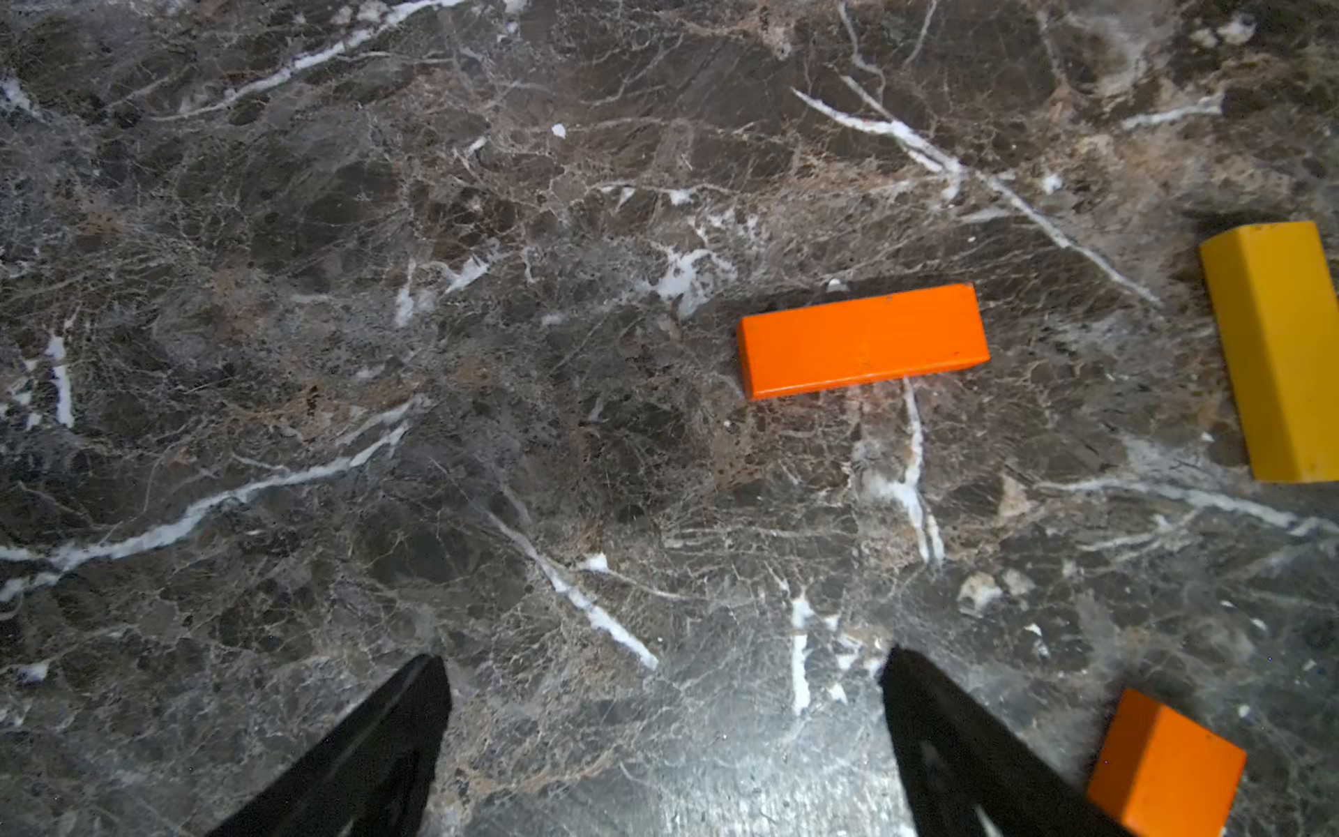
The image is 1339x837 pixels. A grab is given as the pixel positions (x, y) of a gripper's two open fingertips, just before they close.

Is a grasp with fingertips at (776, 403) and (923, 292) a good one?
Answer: No

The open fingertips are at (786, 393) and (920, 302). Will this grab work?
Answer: No

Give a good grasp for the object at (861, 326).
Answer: [[838, 282], [865, 416]]

